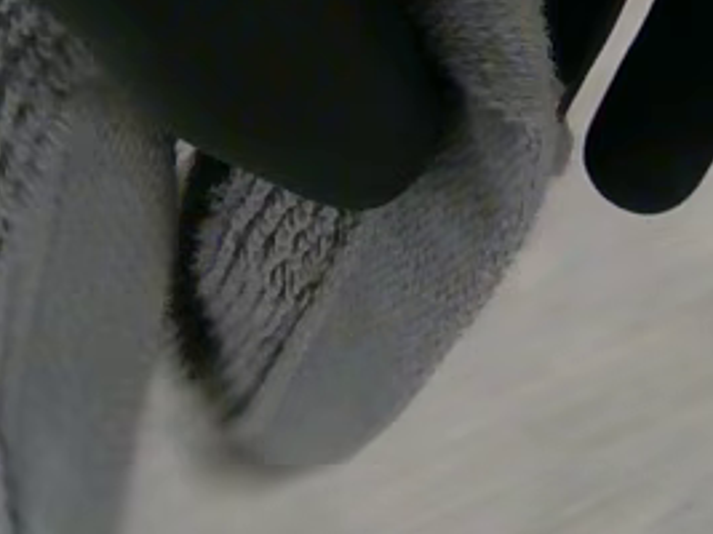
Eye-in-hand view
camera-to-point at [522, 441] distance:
20.0 inches
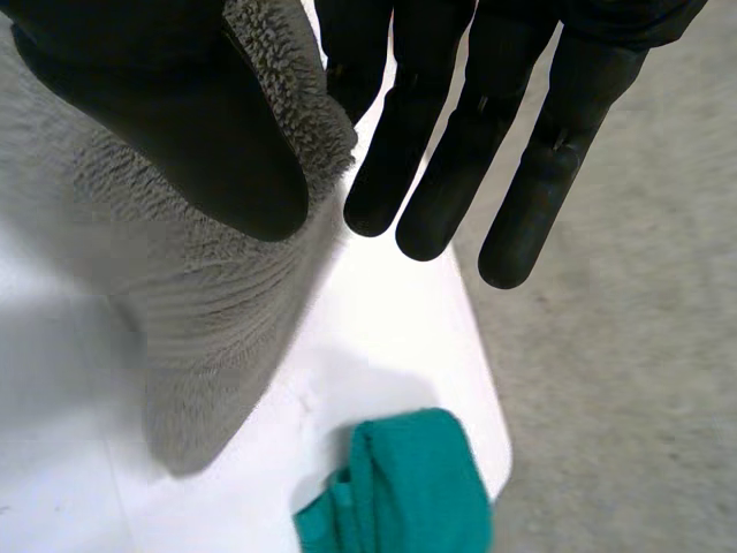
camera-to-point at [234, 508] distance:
12.3 inches
